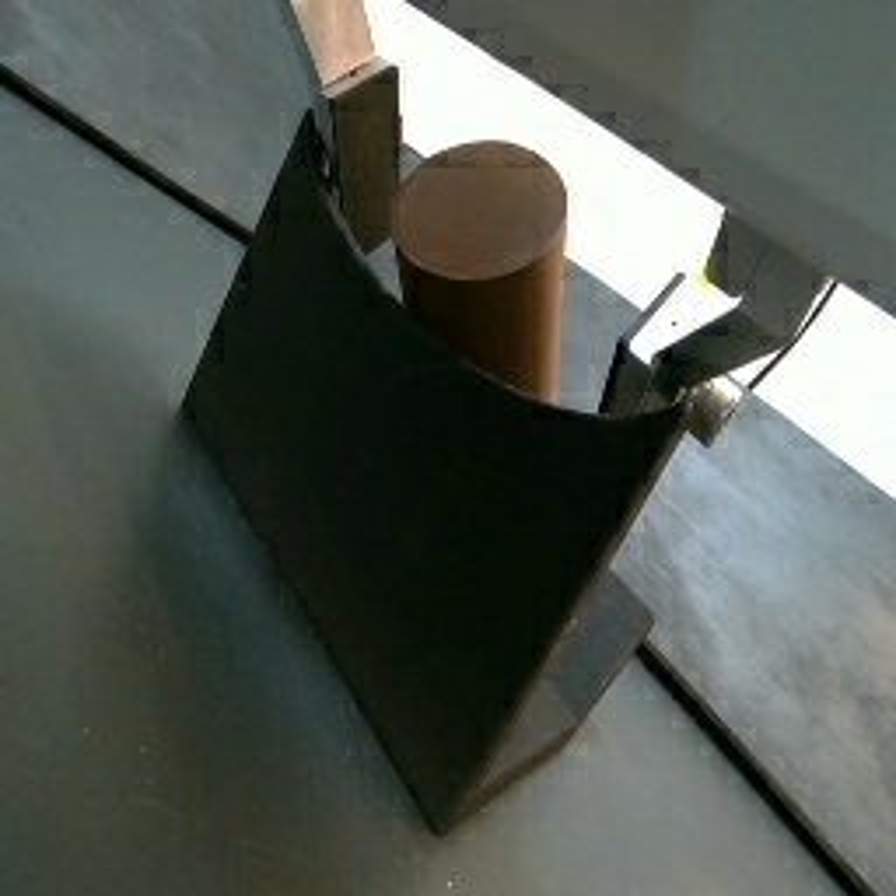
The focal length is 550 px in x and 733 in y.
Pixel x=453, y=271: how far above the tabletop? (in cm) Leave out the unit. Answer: 7
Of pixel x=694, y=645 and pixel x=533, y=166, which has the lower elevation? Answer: pixel x=694, y=645
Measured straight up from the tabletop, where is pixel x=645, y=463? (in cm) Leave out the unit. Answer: 7
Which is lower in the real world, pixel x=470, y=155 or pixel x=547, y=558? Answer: pixel x=547, y=558
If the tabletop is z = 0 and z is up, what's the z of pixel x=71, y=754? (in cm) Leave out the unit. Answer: 0
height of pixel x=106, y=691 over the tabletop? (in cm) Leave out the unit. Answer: 0
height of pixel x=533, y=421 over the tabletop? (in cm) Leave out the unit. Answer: 6
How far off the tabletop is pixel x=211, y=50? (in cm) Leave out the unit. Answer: 8
